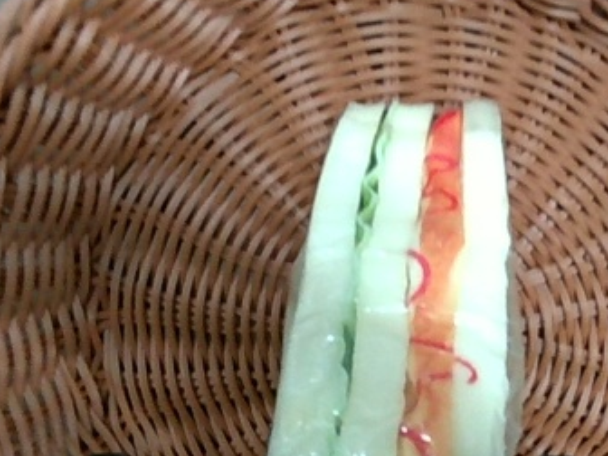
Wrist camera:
At what distance from the camera does the surface at (254, 361) appear (m)?
0.235
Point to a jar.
Not in this picture.
Along the viewing direction, how far away is the basket @ (24, 252) (m)?
0.222
